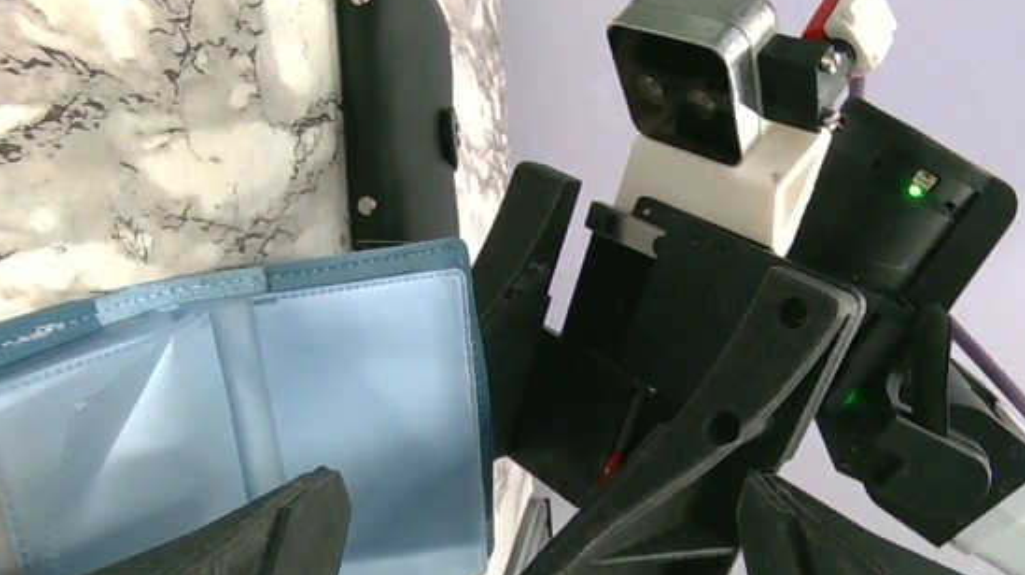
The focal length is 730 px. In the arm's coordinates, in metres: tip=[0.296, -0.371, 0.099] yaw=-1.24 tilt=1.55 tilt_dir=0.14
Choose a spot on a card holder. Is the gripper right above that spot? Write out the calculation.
Card holder: at (122, 435)
Where the gripper would land: (145, 503)
Gap right in the picture ≈ -0.032 m
Gap up in the picture ≈ -0.001 m
Picture right, in the arm's axes = (cos(yaw), sin(yaw)) = (cos(-1.24), sin(-1.24)) = (0.325, -0.946)
Picture up, in the arm's axes = (-sin(yaw), cos(yaw)) = (0.946, 0.325)
Move = gap right * picture right + gap up * picture up = -0.032 * (0.325, -0.946) + (-0.001) * (0.946, 0.325) = (-0.011, 0.030) m
New position = tip + move = (0.296, -0.371) + (-0.011, 0.030) = (0.285, -0.341) m
Length of the move = sqrt((-0.011)^2 + 0.030^2) = 0.032 m
Lined up (within 0.02 m)? 0.032 >= 0.02, so no
